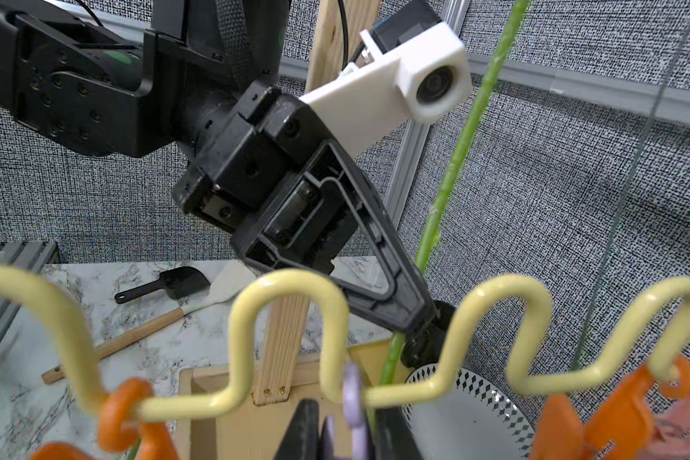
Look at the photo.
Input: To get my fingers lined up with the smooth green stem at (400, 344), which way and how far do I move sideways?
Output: right 2.0 centimeters
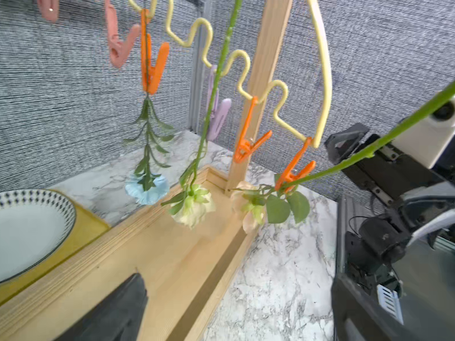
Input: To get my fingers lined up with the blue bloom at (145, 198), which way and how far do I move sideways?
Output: left 16.2 centimeters
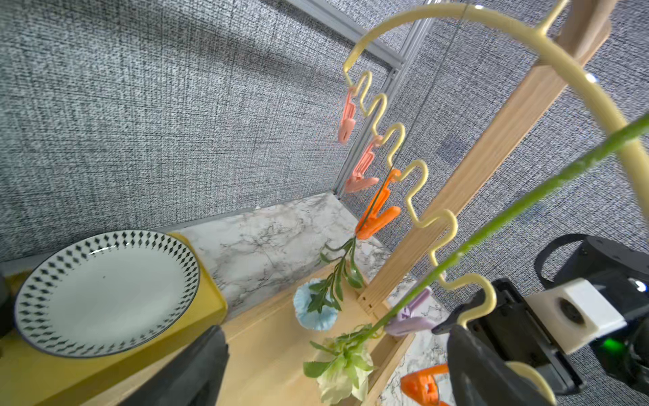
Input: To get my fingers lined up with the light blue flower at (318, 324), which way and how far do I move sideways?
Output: left 1.7 centimeters
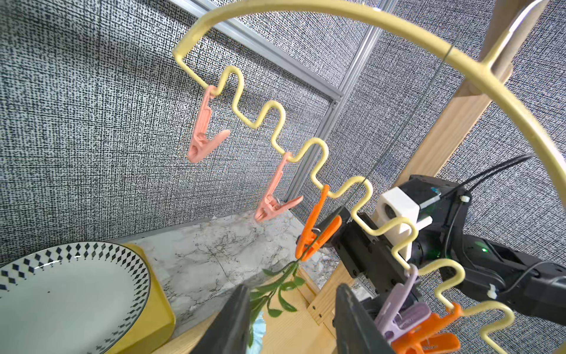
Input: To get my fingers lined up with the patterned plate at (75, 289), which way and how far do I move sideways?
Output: left 35.5 centimeters
